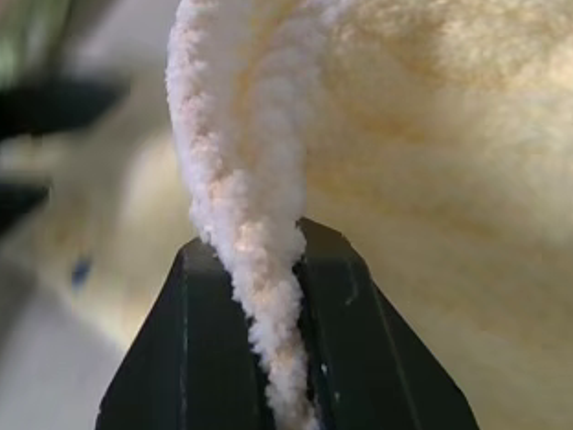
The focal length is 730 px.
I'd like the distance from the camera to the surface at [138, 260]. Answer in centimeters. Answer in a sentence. The distance from the camera to the surface at [138, 260] is 25.6 cm.
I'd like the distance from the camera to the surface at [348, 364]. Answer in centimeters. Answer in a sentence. Along the camera's viewing axis, the surface at [348, 364] is 6.5 cm out.
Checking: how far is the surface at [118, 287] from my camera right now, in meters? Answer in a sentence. In this image, the depth of the surface at [118, 287] is roughly 0.258 m.
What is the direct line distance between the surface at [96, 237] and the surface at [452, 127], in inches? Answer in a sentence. As the crow flies, the surface at [96, 237] to the surface at [452, 127] is 7.4 in.
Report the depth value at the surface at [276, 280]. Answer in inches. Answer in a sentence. Measured from the camera, the surface at [276, 280] is 2.8 in away.
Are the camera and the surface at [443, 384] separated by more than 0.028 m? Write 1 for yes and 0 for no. 1
